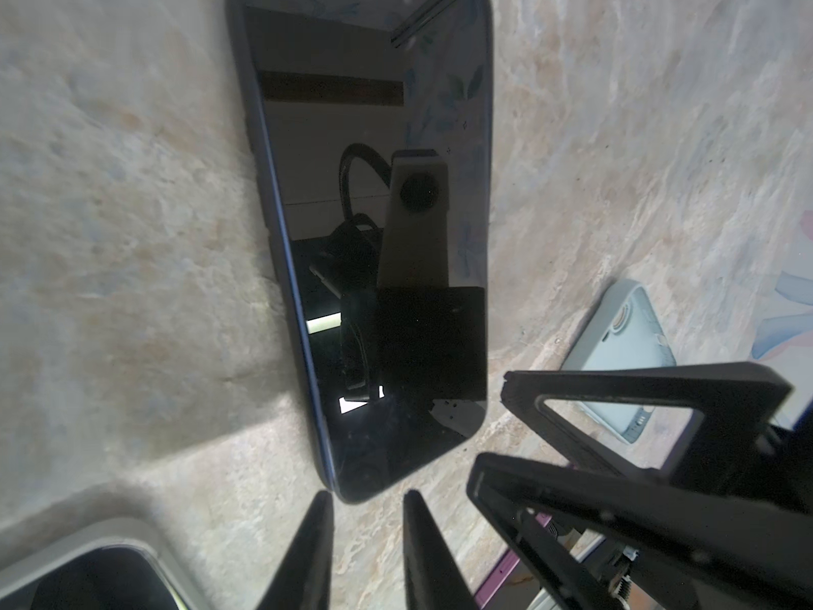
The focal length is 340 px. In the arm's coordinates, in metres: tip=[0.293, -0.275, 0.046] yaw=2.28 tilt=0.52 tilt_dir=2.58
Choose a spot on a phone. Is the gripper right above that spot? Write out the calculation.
Phone: pixel (367, 79)
Going straight down, the gripper lands at: (326, 451)
Gap right in the image ≈ 0.018 m
Gap up in the image ≈ 0.105 m
Image right, in the arm's axes = (cos(yaw), sin(yaw)) = (cos(2.28), sin(2.28)) = (-0.651, 0.759)
Image up, in the arm's axes = (-sin(yaw), cos(yaw)) = (-0.759, -0.651)
Move = gap right * image right + gap up * image up = 0.018 * (-0.651, 0.759) + 0.105 * (-0.759, -0.651) = (-0.091, -0.055) m
Goal = tip + move = (0.293, -0.275) + (-0.091, -0.055) = (0.202, -0.330) m
Length of the move = sqrt((-0.091)^2 + (-0.055)^2) = 0.106 m
Lined up (within 0.02 m)? 0.106 >= 0.02, so no
